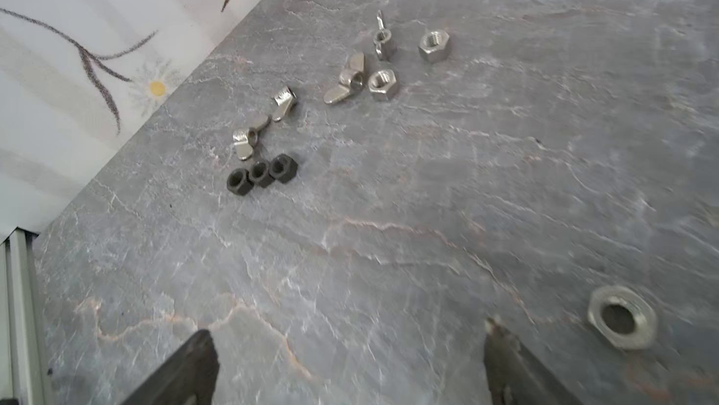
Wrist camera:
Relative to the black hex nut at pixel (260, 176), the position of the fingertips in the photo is lower.
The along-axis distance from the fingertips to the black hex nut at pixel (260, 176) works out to 19 centimeters.
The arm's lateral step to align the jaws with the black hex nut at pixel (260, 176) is 7 centimeters to the left.
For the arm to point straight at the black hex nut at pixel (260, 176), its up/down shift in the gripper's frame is 5 centimeters down.
